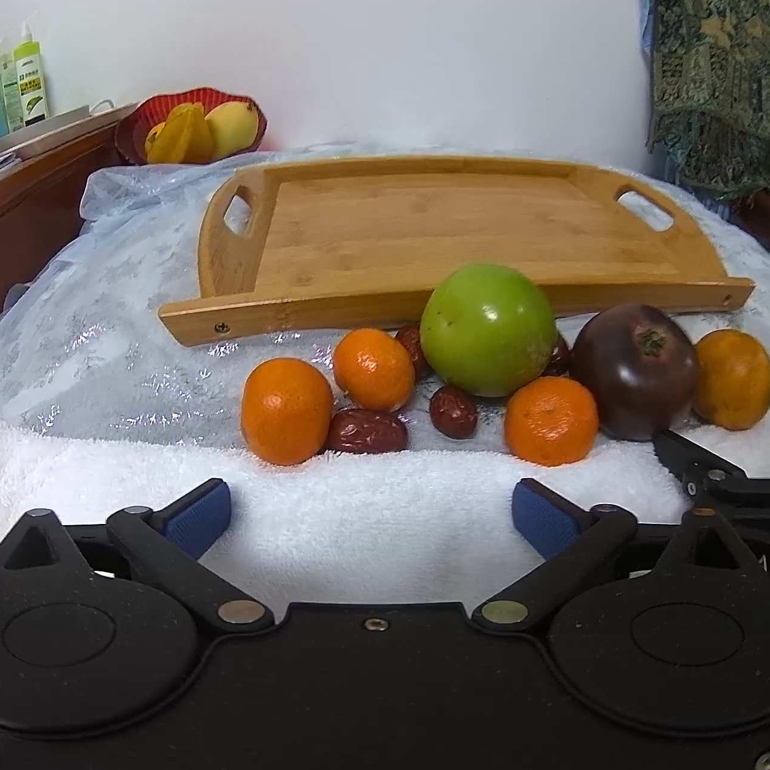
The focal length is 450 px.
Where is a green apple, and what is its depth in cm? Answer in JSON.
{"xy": [486, 328], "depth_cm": 17.2}
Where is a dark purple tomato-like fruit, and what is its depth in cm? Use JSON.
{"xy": [636, 370], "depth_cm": 16.6}
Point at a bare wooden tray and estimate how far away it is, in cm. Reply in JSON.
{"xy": [438, 235], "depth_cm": 30.0}
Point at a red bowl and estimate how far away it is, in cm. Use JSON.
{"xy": [136, 124], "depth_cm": 51.1}
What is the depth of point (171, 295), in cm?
26.6
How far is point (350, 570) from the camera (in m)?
0.135
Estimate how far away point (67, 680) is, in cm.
3.7
